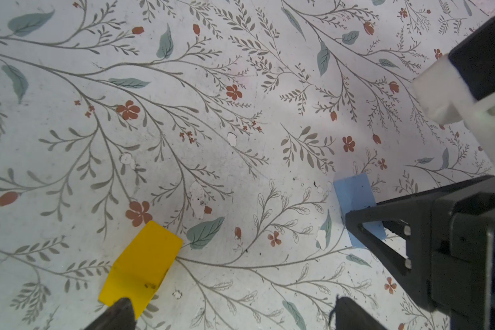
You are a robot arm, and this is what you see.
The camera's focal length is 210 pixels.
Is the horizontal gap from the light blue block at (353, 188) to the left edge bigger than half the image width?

yes

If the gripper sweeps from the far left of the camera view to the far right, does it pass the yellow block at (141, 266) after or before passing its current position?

before

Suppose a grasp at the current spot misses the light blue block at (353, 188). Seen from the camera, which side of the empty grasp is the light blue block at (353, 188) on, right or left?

right

